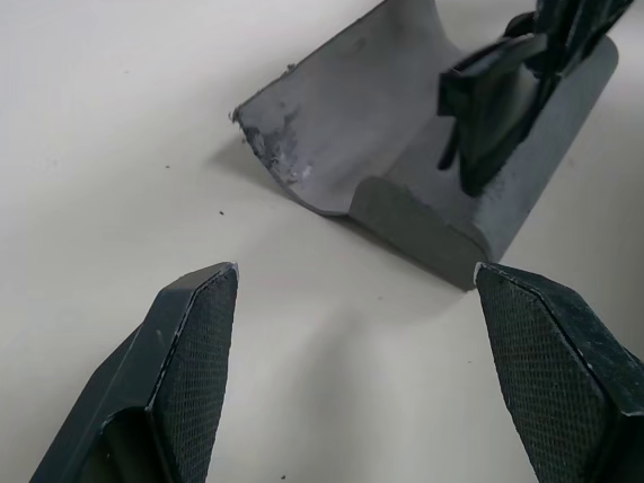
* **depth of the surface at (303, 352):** 6 inches
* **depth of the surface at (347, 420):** 5 inches
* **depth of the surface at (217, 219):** 7 inches
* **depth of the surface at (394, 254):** 7 inches
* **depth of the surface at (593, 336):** 3 inches
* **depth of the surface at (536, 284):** 3 inches
